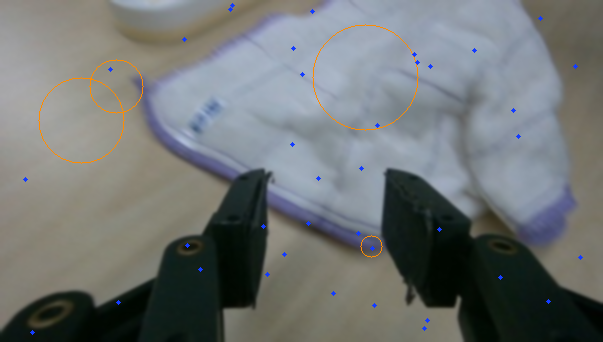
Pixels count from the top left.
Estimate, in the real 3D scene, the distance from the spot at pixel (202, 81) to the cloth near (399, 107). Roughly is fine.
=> Approx. 123 mm.
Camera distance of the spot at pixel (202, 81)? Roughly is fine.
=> Approx. 194 mm.
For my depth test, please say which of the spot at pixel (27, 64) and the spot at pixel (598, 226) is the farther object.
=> The spot at pixel (27, 64).
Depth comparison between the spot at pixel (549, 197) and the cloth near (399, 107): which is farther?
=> The cloth near (399, 107).
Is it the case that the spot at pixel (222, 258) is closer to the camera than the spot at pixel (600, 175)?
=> Yes.
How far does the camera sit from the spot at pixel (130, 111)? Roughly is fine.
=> Approx. 176 mm.
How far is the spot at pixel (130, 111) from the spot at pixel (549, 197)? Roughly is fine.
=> Approx. 229 mm.
